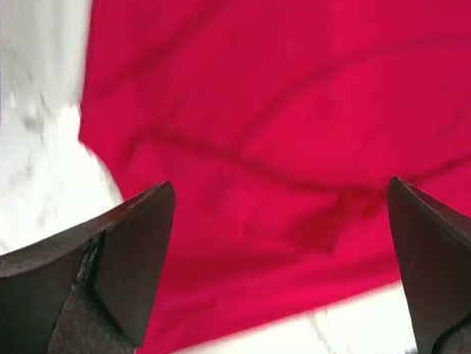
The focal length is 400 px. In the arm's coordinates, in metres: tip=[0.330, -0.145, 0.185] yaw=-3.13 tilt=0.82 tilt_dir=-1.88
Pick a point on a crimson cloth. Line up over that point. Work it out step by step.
Crimson cloth: pixel (281, 67)
Where the gripper would land: (210, 143)
Error right in the image: about 0.058 m
Error up in the image: about 0.060 m
Image right, in the arm's axes = (cos(yaw), sin(yaw)) = (cos(-3.13), sin(-3.13)) = (-1.000, -0.012)
Image up, in the arm's axes = (-sin(yaw), cos(yaw)) = (0.012, -1.000)
Move = error right * image right + error up * image up = 0.058 * (-1.000, -0.012) + 0.060 * (0.012, -1.000) = (-0.057, -0.061) m
New position = tip + move = (0.330, -0.145) + (-0.057, -0.061) = (0.273, -0.206) m
Length of the move = sqrt((-0.057)^2 + (-0.061)^2) = 0.083 m
Lined up before moving (within 0.02 m)? 0.083 >= 0.02, so no
